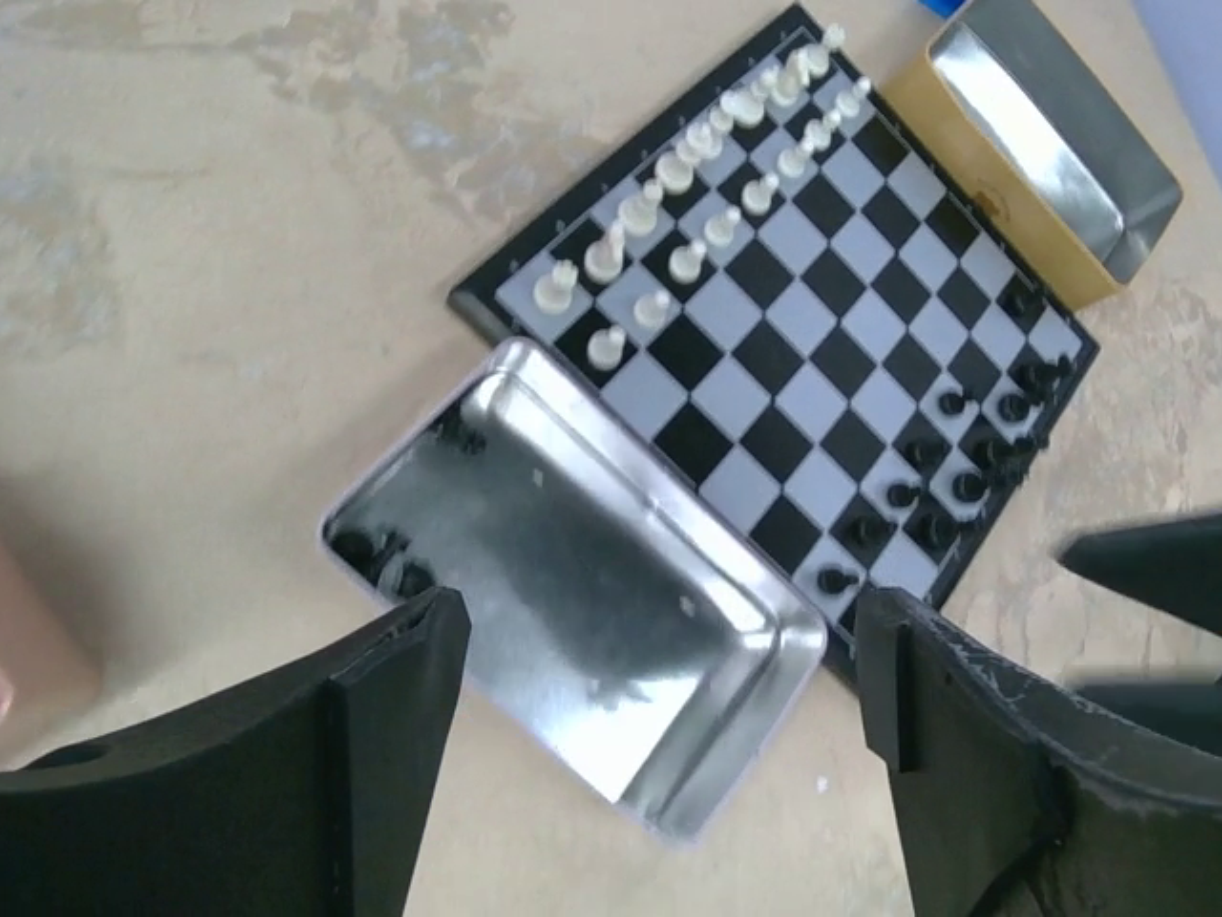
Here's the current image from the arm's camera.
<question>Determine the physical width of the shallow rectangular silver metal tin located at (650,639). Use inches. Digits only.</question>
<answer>4.8</answer>
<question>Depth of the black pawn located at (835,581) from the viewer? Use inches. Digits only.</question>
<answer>16.0</answer>
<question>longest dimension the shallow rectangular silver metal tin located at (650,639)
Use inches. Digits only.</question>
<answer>7.9</answer>
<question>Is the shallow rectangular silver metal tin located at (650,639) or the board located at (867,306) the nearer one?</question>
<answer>shallow rectangular silver metal tin</answer>
